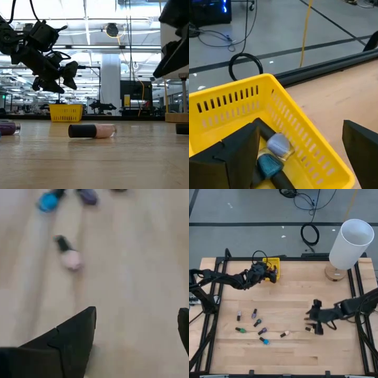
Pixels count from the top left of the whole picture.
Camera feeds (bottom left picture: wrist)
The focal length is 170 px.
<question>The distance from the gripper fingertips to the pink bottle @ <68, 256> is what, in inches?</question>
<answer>Approximately 6.0 inches.</answer>
